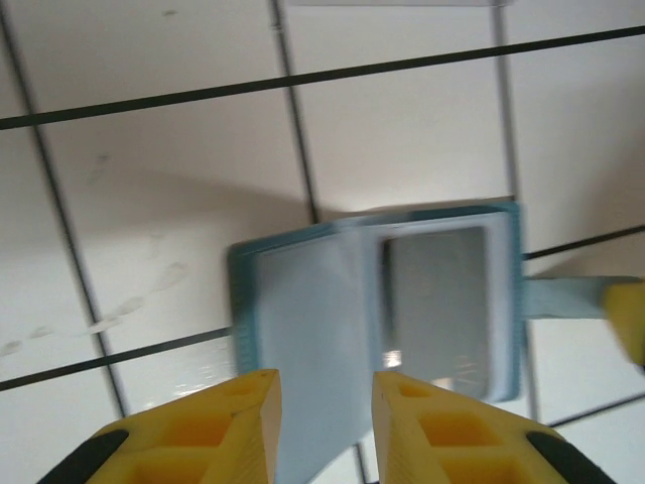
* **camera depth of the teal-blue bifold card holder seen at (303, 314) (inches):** 6
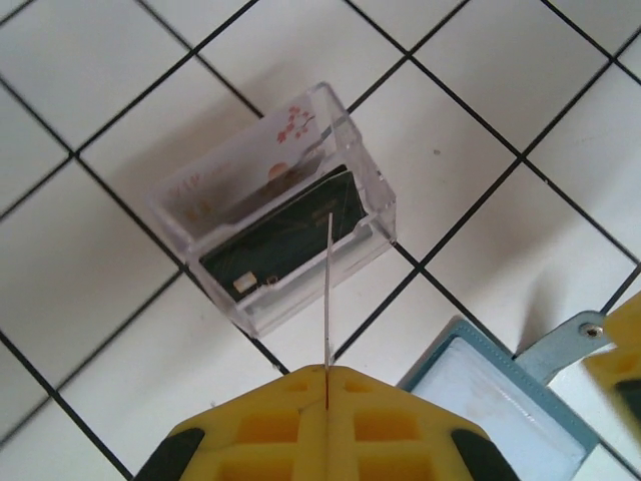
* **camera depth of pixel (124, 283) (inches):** 9
